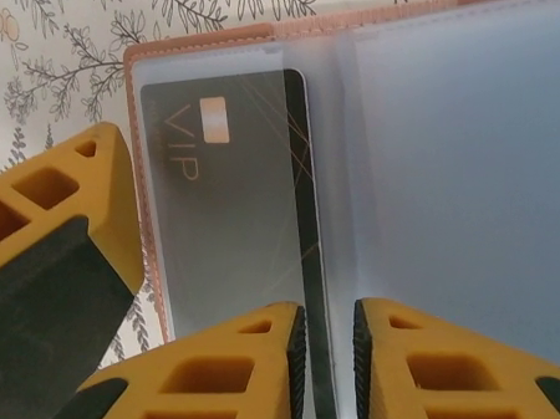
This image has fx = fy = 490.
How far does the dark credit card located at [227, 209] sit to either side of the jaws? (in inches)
1.0 to the left
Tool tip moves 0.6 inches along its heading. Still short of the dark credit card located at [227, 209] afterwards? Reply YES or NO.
YES
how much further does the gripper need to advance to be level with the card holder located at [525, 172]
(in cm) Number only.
0.9
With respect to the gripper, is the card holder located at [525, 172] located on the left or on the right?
right
